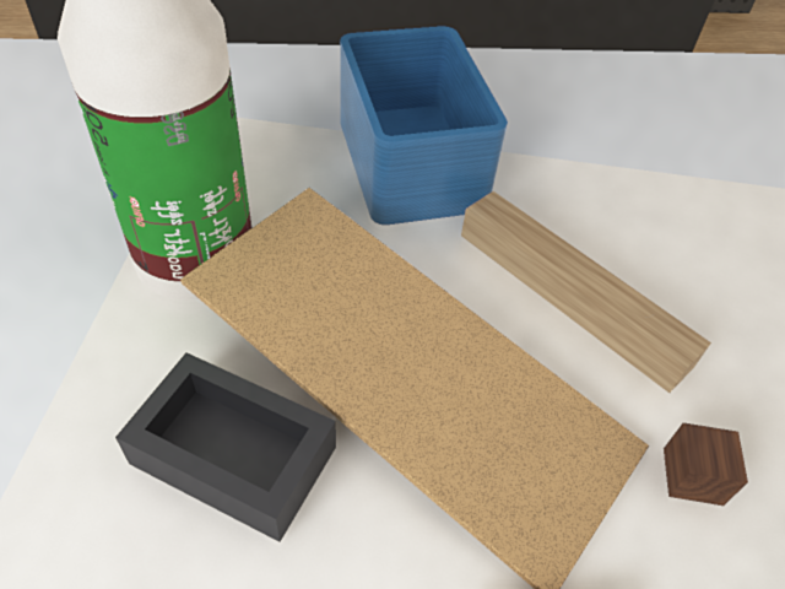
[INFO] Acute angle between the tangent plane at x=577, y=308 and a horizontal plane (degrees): 90 degrees
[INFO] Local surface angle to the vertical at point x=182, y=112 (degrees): 1 degree
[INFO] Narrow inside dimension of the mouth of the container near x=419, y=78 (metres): 0.07 m
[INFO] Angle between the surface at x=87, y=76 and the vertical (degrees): 0 degrees
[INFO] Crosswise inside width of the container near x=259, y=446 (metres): 0.03 m
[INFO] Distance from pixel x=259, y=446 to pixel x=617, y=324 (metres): 0.19 m
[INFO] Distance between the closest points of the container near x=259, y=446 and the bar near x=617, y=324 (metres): 0.15 m
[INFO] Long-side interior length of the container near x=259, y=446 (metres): 0.06 m
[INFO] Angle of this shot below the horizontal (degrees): 50 degrees
